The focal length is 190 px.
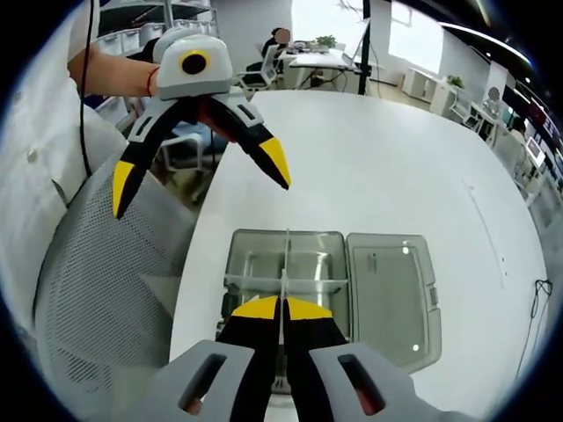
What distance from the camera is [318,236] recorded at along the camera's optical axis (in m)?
0.188

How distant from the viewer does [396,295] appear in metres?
0.159

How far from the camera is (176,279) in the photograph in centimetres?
22.0

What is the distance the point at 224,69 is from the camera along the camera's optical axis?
12.9 centimetres

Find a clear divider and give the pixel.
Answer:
(286, 255)

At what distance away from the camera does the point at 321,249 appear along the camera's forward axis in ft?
0.675

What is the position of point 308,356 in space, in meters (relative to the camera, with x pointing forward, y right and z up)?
(0.052, 0.009, -0.051)

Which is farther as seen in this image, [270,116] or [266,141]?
[270,116]

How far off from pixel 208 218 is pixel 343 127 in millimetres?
360

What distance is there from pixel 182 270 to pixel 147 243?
66 millimetres

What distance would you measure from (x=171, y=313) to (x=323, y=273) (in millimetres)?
210

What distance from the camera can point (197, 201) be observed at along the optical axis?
117.4cm

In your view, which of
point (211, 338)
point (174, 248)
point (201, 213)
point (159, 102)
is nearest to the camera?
point (159, 102)

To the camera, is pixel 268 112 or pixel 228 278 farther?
pixel 268 112

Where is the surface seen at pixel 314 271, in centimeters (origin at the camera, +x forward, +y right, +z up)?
(20.6, 3.7, -6.5)

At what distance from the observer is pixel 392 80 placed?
309.8cm

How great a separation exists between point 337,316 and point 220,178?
0.901 ft

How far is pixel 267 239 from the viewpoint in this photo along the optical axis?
19.8 cm
